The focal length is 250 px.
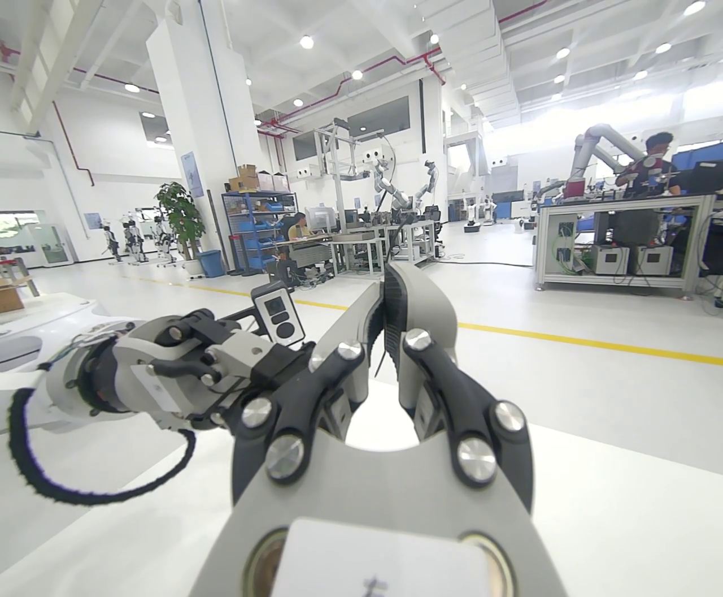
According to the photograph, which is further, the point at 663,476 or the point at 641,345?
the point at 641,345

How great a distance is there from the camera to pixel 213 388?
16.4 cm

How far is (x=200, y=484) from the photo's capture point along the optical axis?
37.1cm

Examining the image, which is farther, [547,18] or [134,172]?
[134,172]

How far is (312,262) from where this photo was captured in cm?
397.5

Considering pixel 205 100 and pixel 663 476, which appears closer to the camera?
pixel 663 476

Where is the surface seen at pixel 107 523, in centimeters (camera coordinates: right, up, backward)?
(-36.1, -31.9, -32.5)

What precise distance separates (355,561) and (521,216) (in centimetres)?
734.1

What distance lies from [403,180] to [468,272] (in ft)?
12.216

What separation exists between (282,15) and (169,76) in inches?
78.01

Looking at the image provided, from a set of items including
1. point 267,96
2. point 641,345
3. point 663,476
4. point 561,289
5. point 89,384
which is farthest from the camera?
point 267,96

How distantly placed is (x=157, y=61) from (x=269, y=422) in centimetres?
581.5

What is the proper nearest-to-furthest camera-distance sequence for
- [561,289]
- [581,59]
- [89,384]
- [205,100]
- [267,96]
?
[89,384] → [561,289] → [205,100] → [581,59] → [267,96]

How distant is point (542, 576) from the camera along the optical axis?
0.042 m

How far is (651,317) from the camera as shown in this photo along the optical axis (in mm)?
2030

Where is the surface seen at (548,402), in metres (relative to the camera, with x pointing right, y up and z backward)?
(0.884, -0.656, -1.343)

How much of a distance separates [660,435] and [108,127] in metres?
9.586

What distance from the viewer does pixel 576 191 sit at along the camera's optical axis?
107.40 inches

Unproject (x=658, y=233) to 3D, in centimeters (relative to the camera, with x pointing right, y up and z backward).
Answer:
(266.9, 44.7, -244.0)

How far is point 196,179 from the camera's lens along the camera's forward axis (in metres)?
3.982

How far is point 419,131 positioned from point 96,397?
7.128 meters

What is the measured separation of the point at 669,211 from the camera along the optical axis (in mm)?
2434

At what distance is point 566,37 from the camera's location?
449.0 cm
